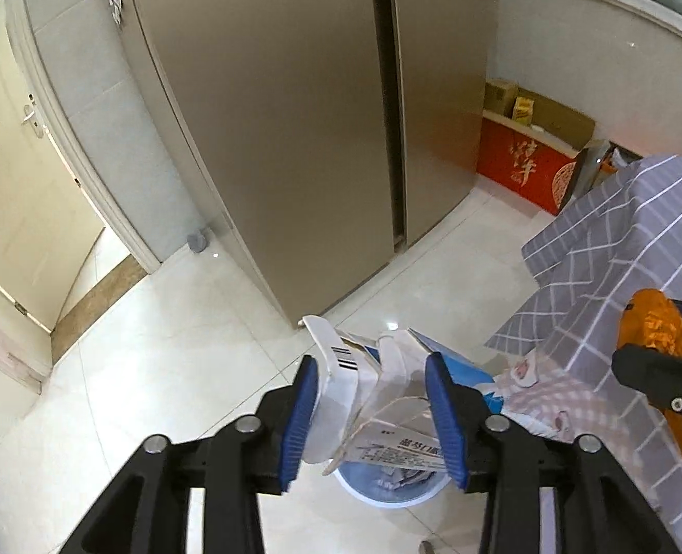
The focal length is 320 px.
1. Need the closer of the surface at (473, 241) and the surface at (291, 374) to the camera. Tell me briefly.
Should be the surface at (291, 374).
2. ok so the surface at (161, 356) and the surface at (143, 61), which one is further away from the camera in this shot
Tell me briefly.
The surface at (161, 356), I'd say.
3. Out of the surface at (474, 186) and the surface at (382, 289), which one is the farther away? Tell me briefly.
Farther: the surface at (474, 186)
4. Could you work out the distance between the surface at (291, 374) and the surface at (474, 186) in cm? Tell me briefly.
Around 104.4 centimeters.
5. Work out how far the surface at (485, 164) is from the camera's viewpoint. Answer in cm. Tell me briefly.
The camera is 121.9 centimeters from the surface at (485, 164).
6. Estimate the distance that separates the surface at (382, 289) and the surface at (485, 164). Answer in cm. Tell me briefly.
About 74.8 centimeters apart.
